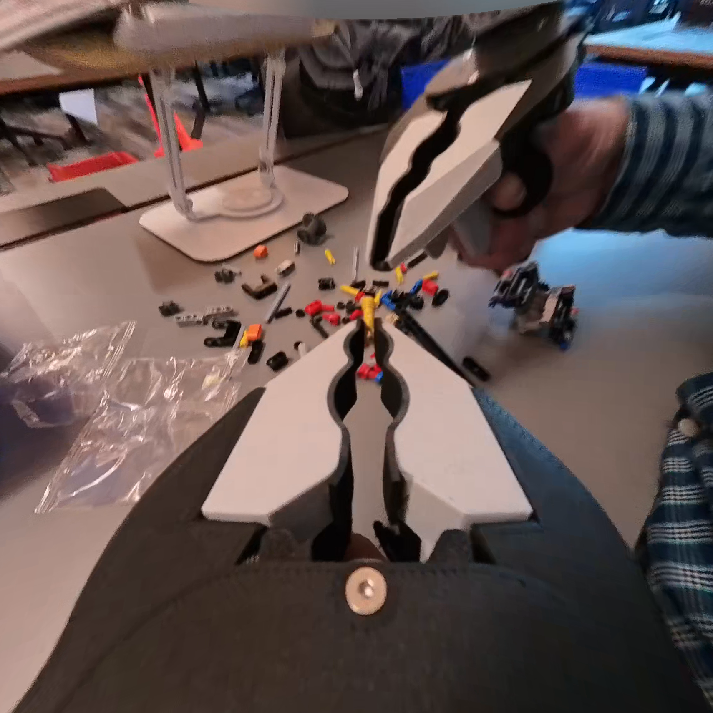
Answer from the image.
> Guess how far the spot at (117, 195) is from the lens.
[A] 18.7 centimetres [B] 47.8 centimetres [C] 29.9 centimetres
B
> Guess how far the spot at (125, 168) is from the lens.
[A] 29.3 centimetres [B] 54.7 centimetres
B
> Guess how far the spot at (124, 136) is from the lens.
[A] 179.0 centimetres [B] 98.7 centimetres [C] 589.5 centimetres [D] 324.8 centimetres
D
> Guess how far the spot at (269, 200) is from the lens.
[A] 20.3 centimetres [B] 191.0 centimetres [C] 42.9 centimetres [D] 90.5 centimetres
C
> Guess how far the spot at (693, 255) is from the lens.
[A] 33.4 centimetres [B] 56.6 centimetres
A
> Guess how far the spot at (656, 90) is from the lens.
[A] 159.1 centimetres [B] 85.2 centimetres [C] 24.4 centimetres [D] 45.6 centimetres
A
